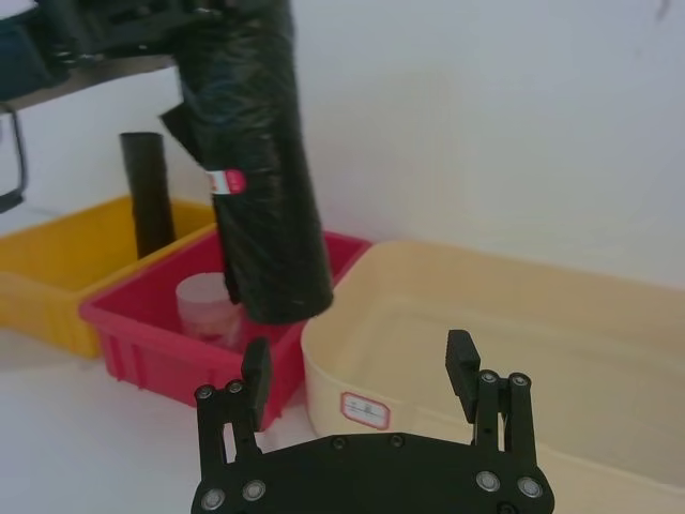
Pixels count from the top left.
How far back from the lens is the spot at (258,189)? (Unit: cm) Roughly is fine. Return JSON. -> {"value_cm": 18}
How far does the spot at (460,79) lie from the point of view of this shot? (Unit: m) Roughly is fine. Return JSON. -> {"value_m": 0.39}
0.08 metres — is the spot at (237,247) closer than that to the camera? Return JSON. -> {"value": false}
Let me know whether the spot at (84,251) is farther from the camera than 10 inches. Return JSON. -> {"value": true}
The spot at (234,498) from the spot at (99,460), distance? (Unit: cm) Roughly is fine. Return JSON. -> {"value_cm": 25}
